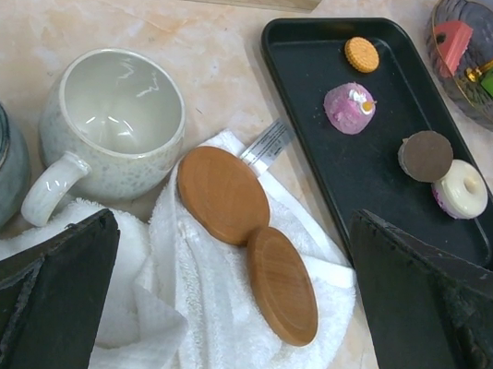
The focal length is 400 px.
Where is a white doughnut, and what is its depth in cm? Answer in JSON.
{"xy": [461, 187], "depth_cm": 44.4}
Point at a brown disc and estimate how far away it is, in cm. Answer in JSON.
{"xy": [284, 295], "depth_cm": 28.6}
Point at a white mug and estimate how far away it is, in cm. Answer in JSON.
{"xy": [113, 115], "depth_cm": 31.7}
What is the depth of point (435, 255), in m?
0.100
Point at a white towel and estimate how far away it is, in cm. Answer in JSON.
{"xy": [178, 281], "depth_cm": 22.8}
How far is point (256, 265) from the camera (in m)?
0.273
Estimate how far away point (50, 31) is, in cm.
33.7
